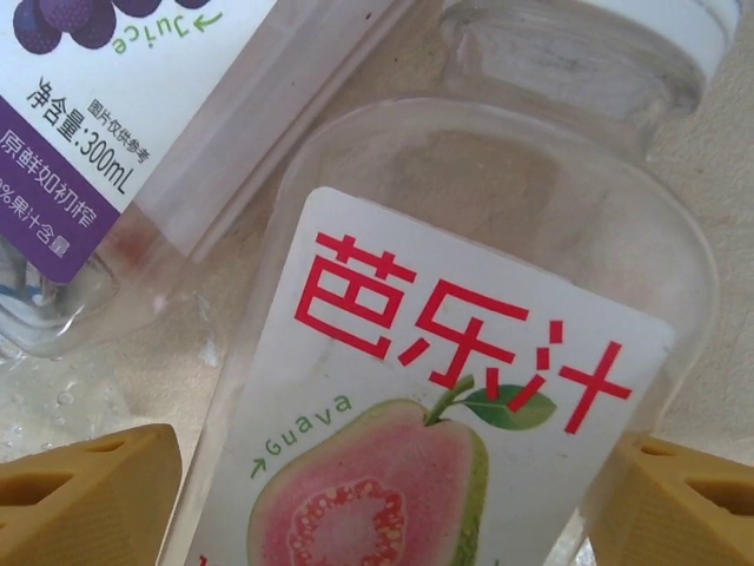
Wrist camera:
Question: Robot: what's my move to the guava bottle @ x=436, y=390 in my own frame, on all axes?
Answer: 0.008 meters right, 0.032 meters up and 0.021 meters back, gripper frame.

